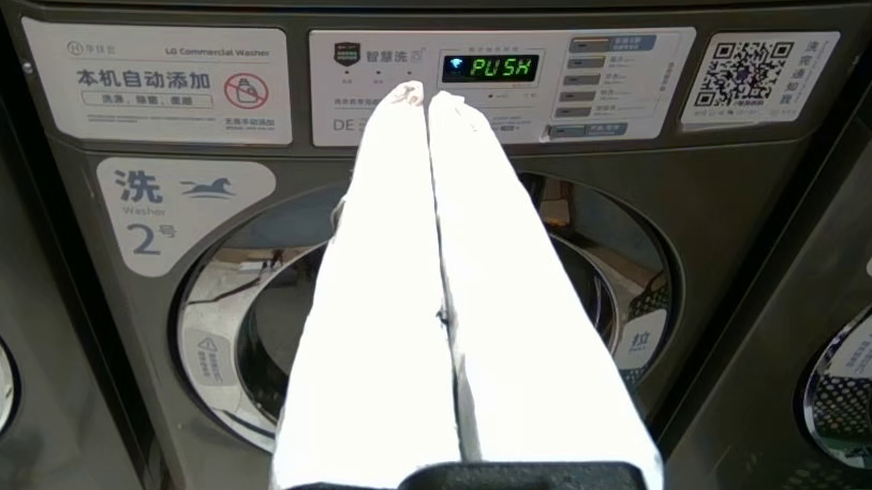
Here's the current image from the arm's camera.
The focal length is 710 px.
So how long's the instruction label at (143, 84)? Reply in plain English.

Judging from the image, the instruction label at (143, 84) is about 0.184m long.

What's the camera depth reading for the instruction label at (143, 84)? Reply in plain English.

The camera sees the instruction label at (143, 84) at a depth of 0.515m.

